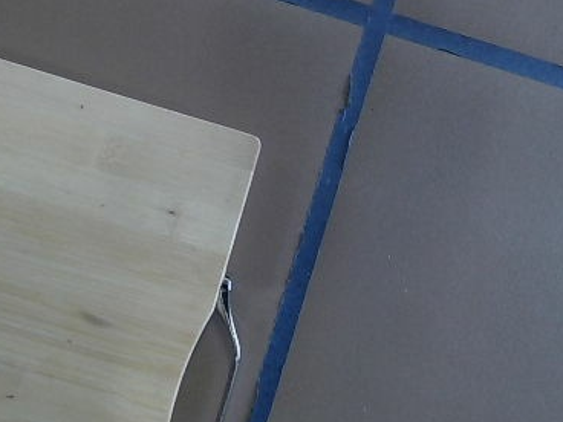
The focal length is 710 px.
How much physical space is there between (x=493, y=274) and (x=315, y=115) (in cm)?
11.3

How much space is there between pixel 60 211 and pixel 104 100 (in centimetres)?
5.3

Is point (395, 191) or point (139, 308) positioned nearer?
point (139, 308)

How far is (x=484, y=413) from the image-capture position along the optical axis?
1.126ft

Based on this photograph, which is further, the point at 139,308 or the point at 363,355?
the point at 363,355

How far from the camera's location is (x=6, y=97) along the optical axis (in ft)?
0.986

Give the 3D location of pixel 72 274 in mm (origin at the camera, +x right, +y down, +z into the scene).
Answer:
(-90, 27, 300)

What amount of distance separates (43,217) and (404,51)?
183 millimetres

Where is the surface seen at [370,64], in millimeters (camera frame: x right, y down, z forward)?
(42, -68, 340)

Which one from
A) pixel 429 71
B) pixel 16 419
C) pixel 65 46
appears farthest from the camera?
pixel 429 71

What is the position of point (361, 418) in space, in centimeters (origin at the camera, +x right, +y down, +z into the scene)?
(3.8, 9.8, 33.5)

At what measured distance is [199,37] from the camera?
12.95 inches

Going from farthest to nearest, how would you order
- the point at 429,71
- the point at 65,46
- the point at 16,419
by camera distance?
the point at 429,71, the point at 65,46, the point at 16,419

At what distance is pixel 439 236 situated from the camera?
342mm

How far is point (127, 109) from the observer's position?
1.013 ft

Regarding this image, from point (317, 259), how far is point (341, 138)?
5.8 cm

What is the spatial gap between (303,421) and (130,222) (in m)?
0.124

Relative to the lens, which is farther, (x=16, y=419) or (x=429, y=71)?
(x=429, y=71)

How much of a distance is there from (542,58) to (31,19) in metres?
0.240

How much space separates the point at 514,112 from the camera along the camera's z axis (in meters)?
0.349

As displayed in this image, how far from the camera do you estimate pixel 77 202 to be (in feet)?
0.991

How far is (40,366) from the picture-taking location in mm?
297

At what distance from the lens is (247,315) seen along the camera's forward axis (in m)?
0.328
